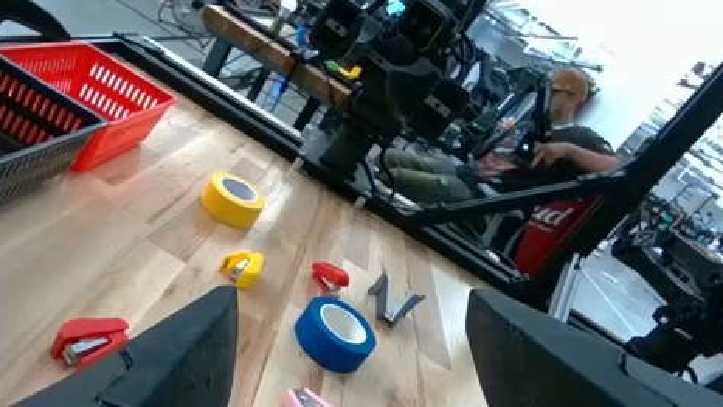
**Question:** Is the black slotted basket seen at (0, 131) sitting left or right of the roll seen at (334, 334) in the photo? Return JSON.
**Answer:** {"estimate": "left"}

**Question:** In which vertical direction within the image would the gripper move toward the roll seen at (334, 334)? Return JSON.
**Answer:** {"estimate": "down"}

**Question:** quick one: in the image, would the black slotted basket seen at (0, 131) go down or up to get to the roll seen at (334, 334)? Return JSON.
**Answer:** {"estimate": "down"}

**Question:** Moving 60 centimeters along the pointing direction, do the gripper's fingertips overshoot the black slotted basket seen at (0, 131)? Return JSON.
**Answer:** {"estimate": true}

